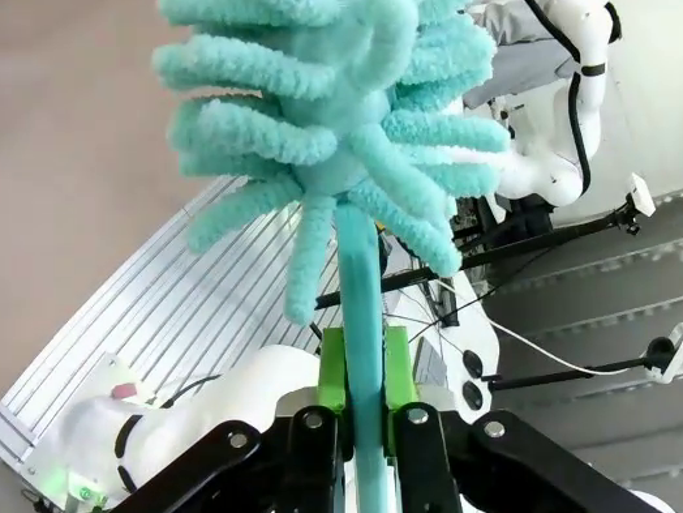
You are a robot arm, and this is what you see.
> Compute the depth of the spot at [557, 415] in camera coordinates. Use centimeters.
259 centimeters
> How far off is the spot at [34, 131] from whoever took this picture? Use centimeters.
48 centimeters
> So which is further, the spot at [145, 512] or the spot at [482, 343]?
The spot at [482, 343]
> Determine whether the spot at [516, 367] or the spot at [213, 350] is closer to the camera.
The spot at [213, 350]
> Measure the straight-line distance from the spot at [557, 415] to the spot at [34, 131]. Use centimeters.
294 centimeters
